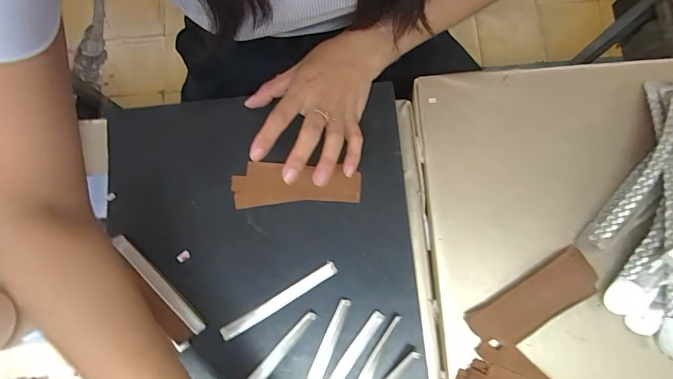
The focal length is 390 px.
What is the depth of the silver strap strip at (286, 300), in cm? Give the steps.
Edges: (222, 336), (335, 266)
Actual size ~ 12.7 cm
Size in the image = sqrt((335 - 222)**2 + (336 - 266)**2) = 133 px
Distance = focal length * actual size / size in the image = 390 * 12.7 / 133 = 37.2 cm
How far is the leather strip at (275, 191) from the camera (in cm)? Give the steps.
Edges: (231, 186), (361, 179)
Actual size ~ 13.2 cm
Size in the image = sqrt((361 - 231)**2 + (186 - 179)**2) = 130 px
Distance = focal length * actual size / size in the image = 390 * 13.2 / 130 = 39.6 cm
